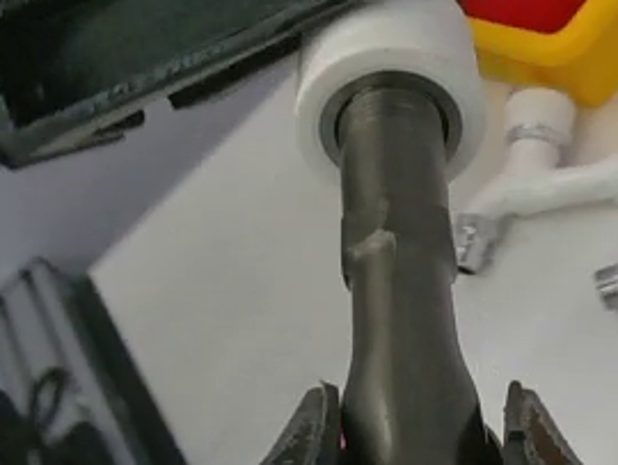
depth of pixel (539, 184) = 0.448 m
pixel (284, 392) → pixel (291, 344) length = 0.031 m
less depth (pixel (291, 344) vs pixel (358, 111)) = pixel (358, 111)
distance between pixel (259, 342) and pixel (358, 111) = 0.383 m
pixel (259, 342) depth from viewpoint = 0.539 m
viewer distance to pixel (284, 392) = 0.502 m
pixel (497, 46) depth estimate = 0.472 m
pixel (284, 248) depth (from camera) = 0.579 m
